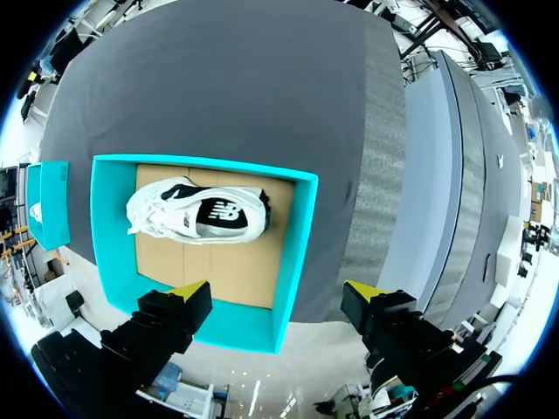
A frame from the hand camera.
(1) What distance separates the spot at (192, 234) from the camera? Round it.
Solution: Somewhere near 10 in.
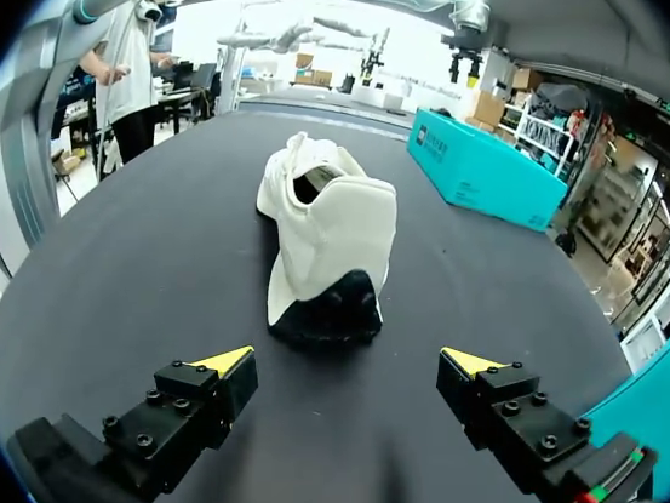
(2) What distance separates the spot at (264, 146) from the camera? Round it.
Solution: Somewhere near 20 in.
